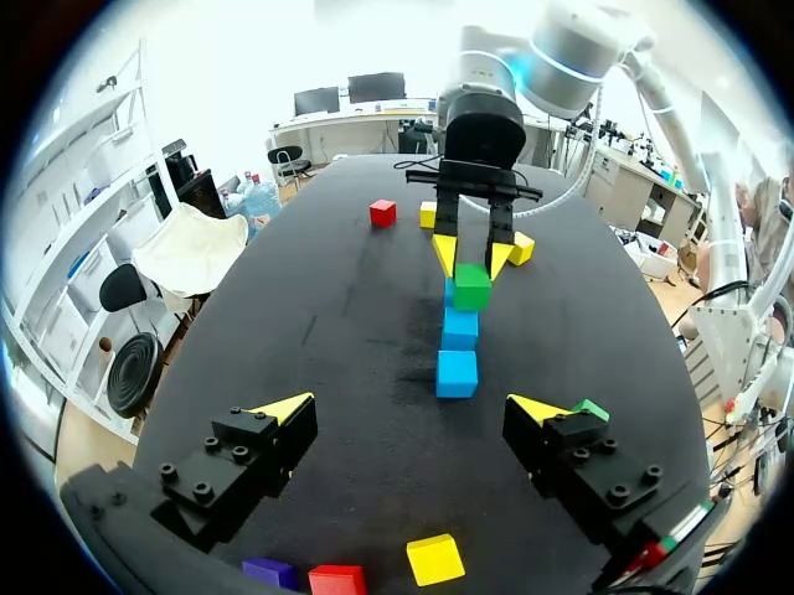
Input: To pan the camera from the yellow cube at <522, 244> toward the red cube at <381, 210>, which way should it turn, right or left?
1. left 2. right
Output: 1.
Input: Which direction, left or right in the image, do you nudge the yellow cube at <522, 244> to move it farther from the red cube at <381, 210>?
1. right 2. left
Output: 1.
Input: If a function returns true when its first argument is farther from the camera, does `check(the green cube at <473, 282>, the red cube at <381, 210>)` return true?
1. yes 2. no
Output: 2.
